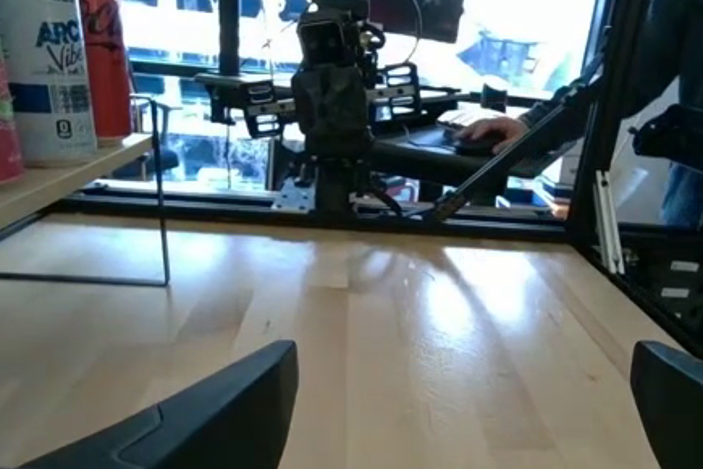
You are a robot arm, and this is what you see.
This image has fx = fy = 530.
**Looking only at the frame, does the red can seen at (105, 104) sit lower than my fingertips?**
no

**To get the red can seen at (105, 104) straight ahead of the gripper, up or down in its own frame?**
up

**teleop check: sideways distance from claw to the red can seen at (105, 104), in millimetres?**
241 to the left

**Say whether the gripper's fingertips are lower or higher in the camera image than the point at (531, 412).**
higher

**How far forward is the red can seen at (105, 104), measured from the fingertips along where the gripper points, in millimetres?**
309

